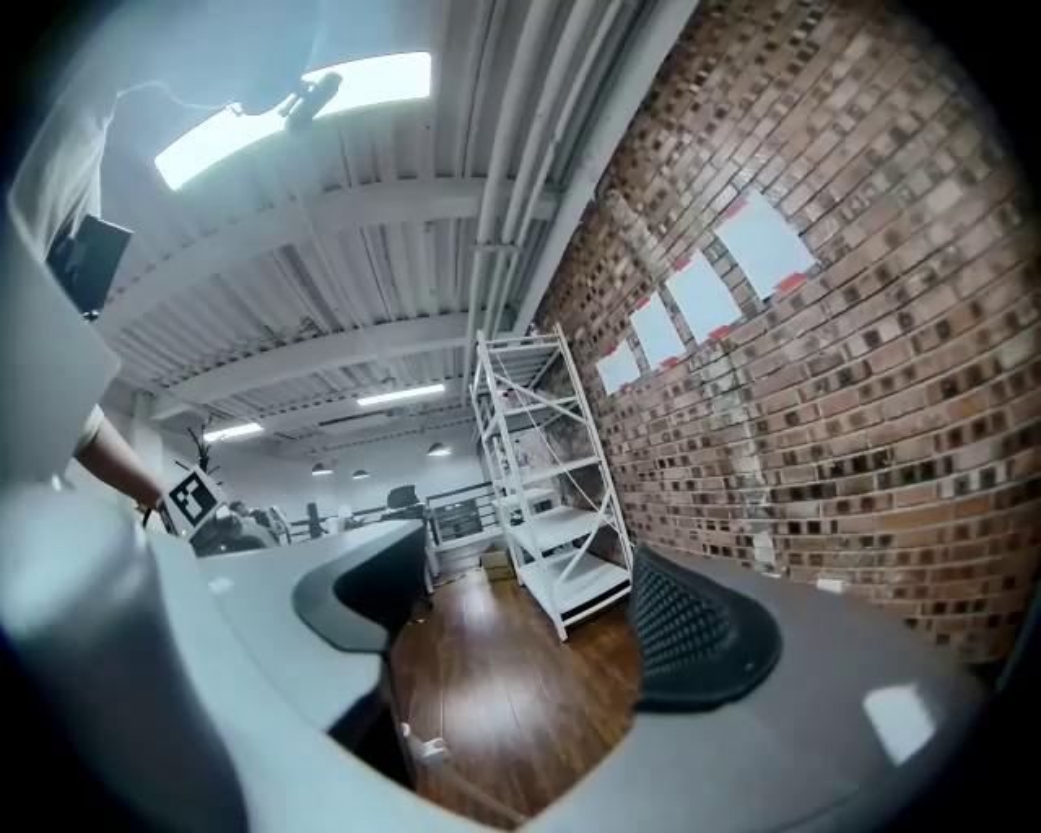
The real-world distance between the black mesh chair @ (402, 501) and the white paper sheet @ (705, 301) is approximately 242.6 centimetres.
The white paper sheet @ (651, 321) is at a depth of 100.3 centimetres.
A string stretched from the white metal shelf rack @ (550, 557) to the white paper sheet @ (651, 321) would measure 209.4 centimetres.
